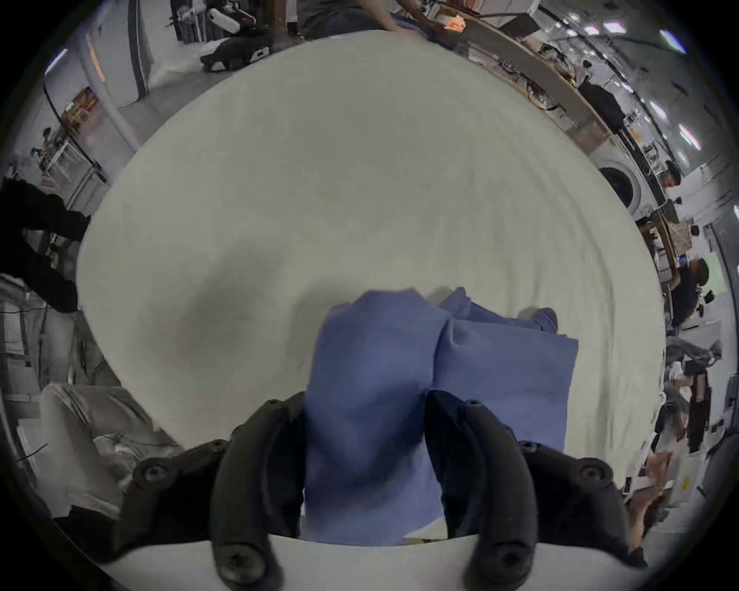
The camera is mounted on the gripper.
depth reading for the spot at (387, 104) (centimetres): 22
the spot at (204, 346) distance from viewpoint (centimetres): 14
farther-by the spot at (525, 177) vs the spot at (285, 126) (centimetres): 6
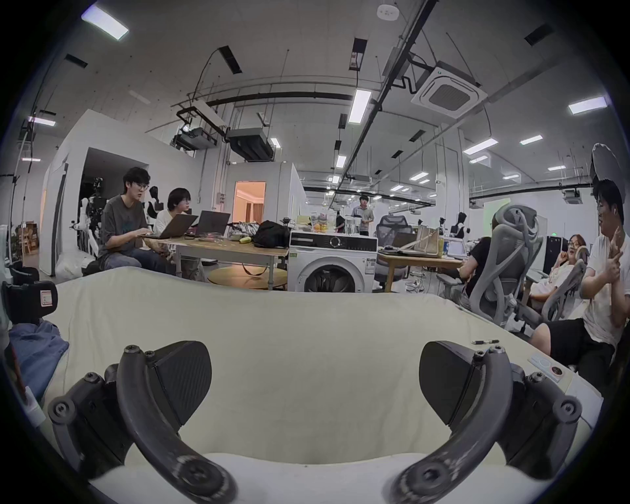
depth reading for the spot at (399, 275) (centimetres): 200
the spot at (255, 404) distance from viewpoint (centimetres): 24
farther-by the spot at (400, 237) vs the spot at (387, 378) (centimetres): 124
